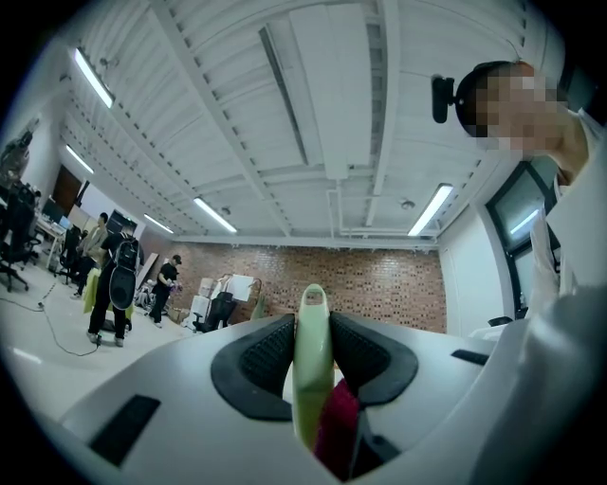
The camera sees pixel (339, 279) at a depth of 280 cm.
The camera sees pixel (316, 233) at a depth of 345 cm.
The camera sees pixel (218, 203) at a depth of 291 cm.
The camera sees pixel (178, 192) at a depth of 263 cm.
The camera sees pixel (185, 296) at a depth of 331 cm.
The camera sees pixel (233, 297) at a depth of 257 cm.
